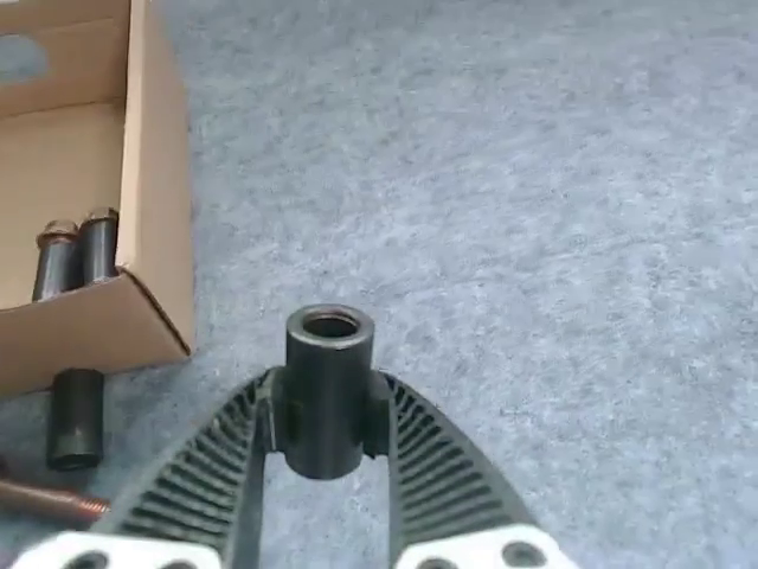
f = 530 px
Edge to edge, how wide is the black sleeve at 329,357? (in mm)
25 millimetres
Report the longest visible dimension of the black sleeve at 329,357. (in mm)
39 millimetres
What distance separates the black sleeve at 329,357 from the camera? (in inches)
4 inches
